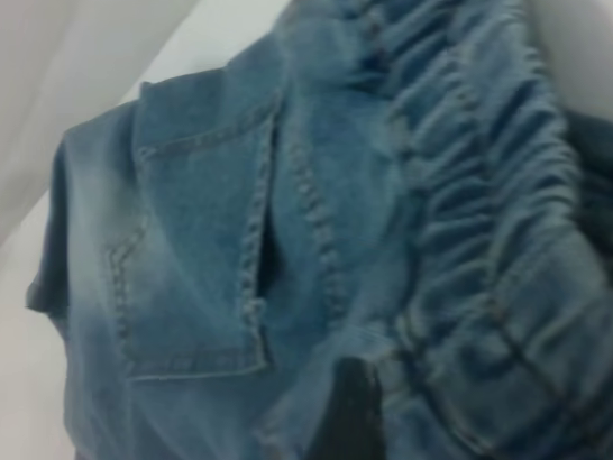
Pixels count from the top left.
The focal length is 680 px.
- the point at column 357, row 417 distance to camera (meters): 0.103
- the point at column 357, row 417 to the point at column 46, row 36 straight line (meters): 0.441
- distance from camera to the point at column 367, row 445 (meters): 0.095
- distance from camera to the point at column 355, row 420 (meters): 0.102
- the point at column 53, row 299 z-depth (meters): 0.430
